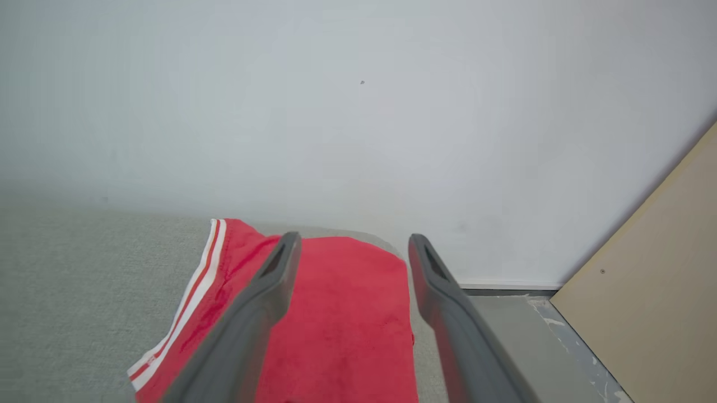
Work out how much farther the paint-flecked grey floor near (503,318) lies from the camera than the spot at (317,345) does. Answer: 65.1 cm
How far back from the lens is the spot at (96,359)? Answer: 20.6 cm
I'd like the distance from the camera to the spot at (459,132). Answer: 51.4 cm
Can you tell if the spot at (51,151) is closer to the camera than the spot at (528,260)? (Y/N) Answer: Y
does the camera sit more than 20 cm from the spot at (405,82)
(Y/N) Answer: Y
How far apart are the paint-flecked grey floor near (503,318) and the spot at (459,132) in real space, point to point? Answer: 68.7 cm
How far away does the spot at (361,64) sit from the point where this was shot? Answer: 41.2 cm
